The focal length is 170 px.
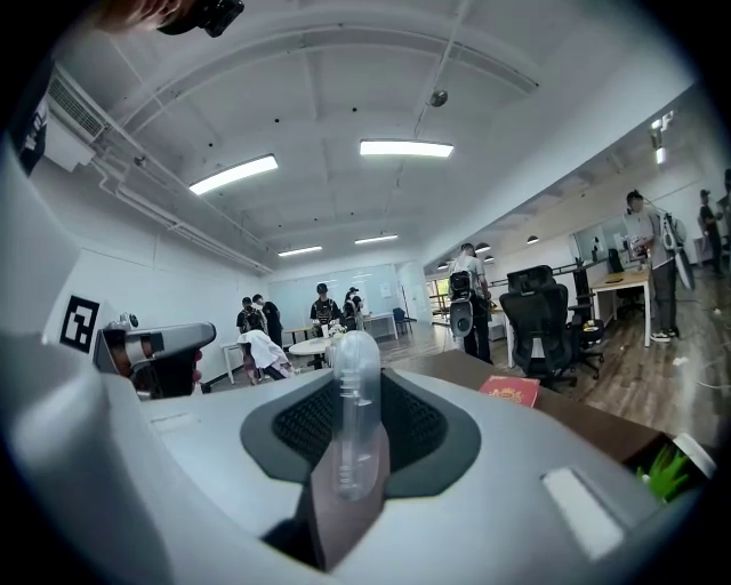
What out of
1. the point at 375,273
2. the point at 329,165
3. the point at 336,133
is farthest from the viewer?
the point at 375,273

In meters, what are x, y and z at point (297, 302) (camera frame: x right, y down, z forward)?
(-2.277, 0.449, 5.477)

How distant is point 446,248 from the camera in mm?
4415

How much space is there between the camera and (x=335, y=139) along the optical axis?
2260 mm

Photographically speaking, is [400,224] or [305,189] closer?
[305,189]

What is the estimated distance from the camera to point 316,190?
11.411ft

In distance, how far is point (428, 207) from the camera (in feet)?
15.456

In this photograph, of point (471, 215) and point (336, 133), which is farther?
point (471, 215)

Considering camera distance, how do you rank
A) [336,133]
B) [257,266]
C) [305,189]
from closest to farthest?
1. [336,133]
2. [305,189]
3. [257,266]

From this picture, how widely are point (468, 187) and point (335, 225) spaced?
3642 mm

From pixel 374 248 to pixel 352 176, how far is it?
2.828 meters

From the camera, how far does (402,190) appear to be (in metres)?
3.936

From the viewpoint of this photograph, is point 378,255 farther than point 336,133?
Yes

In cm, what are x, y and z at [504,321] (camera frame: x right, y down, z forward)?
(251.9, 60.3, 262.9)

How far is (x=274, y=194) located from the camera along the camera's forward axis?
3.263 metres

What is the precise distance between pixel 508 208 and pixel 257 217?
5.483m

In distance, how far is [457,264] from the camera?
83.05 inches

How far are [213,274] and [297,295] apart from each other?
8.656 ft

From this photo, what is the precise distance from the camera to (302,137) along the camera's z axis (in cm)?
206.6

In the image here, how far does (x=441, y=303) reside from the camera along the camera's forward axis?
5.854 meters

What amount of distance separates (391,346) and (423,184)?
4097 mm

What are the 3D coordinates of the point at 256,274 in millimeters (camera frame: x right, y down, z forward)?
(-3701, -468, 5235)

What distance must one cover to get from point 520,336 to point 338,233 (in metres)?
5.698
